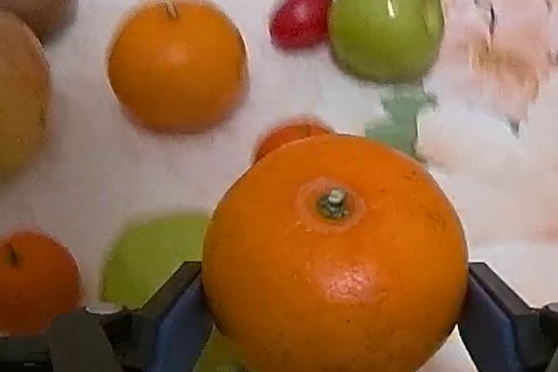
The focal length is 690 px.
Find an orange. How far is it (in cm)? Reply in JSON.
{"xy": [333, 255], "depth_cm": 11.6}
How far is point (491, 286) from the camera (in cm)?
12.0
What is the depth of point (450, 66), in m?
0.335
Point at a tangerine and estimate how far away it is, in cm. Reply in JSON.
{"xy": [30, 285], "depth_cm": 21.5}
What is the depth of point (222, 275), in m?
0.123
